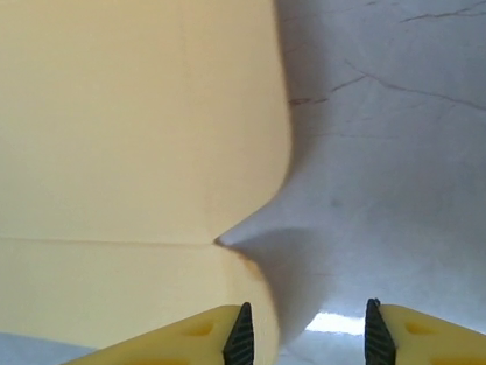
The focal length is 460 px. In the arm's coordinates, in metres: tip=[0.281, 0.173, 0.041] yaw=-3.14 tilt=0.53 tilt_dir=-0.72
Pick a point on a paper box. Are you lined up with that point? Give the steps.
Paper box: at (97, 84)
Spot straight below the gripper: (357, 273)
Error right in the picture ≈ -0.091 m
Error up in the picture ≈ 0.053 m
Picture right, in the arm's axes = (cos(yaw), sin(yaw)) = (cos(-3.14), sin(-3.14)) = (-1.000, -0.002)
Picture up, in the arm's axes = (-sin(yaw), cos(yaw)) = (0.002, -1.000)
Move = error right × picture right + error up × picture up = -0.091 × (-1.000, -0.002) + 0.053 × (0.002, -1.000) = (0.091, -0.053) m
Target = tip + move = (0.281, 0.173) + (0.091, -0.053) = (0.372, 0.120) m
Length of the move = √(0.091² + (-0.053)²) = 0.105 m
Lined up (within 0.02 m)? 0.105 ≥ 0.02, so no
